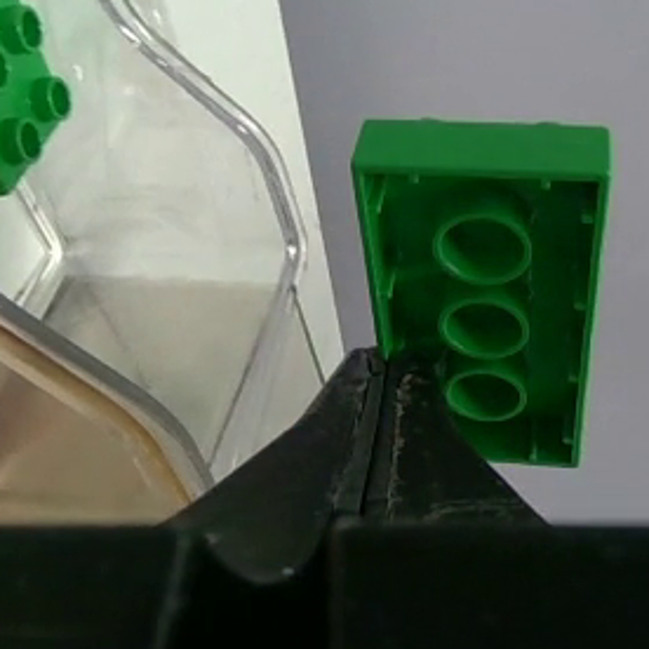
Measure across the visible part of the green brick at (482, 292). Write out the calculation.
Actual size ≈ 3.0 cm
Opposite edges: (370, 288), (593, 296)
Apparent size = sqrt((593 - 370)^2 + (296 - 288)^2) = 223 px
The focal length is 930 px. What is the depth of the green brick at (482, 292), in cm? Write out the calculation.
Distance from the camera = focal length * actual size / apparent size = 930 * 3.0 / 223 = 12.5 cm
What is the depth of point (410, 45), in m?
0.431
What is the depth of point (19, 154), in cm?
18.3
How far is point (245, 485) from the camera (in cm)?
9.0
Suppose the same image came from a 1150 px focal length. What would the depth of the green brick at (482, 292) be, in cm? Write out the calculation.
Distance from the camera = focal length * actual size / apparent size = 1150 * 3.0 / 223 = 15.5 cm
